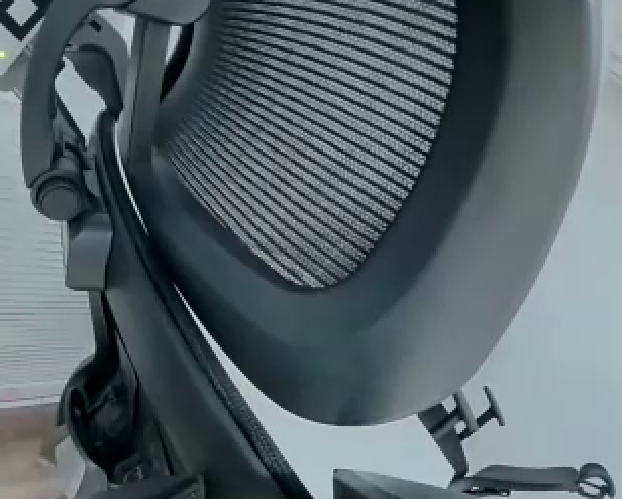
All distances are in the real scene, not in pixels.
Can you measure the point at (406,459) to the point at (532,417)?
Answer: 1.67 m
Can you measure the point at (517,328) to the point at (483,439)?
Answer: 0.76 m
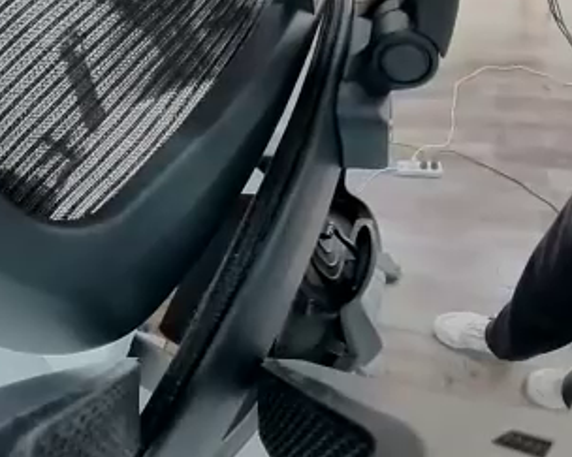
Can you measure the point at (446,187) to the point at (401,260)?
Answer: 0.37 m
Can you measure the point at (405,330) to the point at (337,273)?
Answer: 0.70 m
